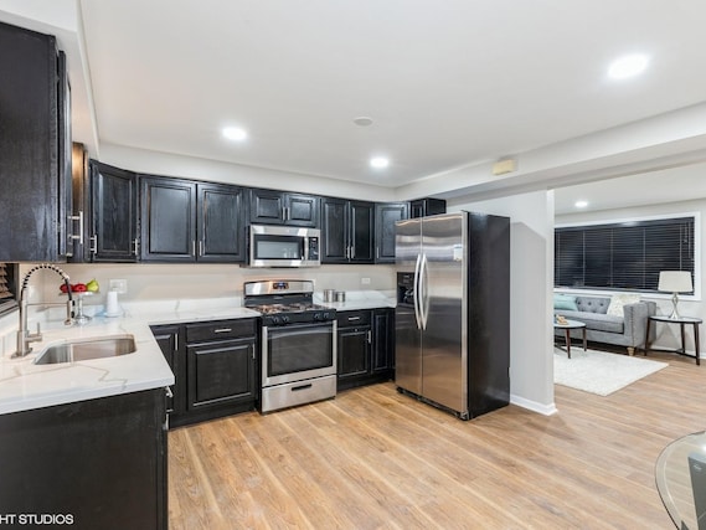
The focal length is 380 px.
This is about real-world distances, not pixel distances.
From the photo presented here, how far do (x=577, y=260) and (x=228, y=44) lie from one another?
23.5 ft

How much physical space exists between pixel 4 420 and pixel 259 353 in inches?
86.6

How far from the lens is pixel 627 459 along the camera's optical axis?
257 centimetres

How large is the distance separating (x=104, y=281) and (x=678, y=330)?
24.3 feet

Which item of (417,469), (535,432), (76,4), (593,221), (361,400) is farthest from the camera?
(593,221)

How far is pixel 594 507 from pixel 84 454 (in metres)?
2.55

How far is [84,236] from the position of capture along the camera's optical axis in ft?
9.16

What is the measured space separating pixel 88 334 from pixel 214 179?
5.81 feet

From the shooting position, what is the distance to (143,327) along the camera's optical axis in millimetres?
2746

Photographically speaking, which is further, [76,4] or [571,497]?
[571,497]

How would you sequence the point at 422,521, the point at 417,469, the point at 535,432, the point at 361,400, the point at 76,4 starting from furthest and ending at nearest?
the point at 361,400, the point at 535,432, the point at 417,469, the point at 422,521, the point at 76,4

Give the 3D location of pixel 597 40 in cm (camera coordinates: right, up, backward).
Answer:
(108, 99, -162)

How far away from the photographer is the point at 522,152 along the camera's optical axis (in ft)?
10.4

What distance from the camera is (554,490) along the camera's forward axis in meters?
2.24

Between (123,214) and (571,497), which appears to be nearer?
(571,497)

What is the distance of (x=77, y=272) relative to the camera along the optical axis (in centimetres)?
328

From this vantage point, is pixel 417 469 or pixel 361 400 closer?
pixel 417 469

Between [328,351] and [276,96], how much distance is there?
2444mm

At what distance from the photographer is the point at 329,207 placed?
4253 millimetres

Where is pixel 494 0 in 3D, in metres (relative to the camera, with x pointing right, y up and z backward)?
(0.54, 1.00, -1.41)

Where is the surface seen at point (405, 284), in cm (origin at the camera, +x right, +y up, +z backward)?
(55, -21, -390)

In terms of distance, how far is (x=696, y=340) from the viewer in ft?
16.3

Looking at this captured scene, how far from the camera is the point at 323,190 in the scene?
4338mm
